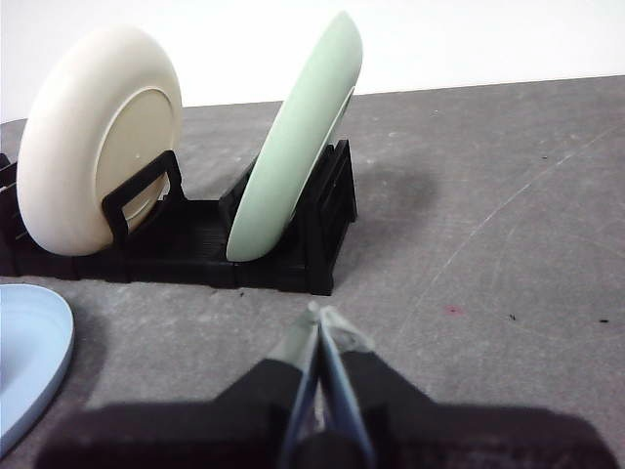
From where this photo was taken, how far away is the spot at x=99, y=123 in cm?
About 31.0 cm.
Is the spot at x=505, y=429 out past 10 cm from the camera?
Nope.
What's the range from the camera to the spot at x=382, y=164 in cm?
About 51.4 cm.
